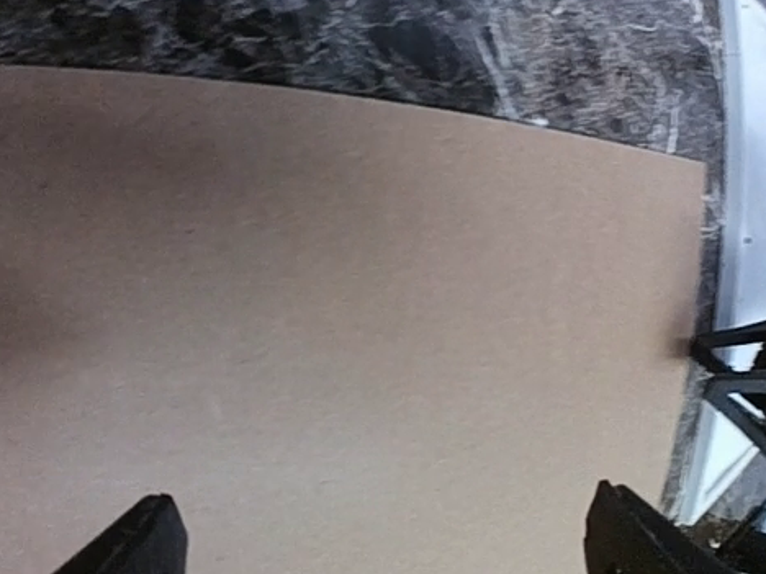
The cardboard seen at (372, 329) closer than 16 centimeters to the fingertips? Answer yes or no. Yes
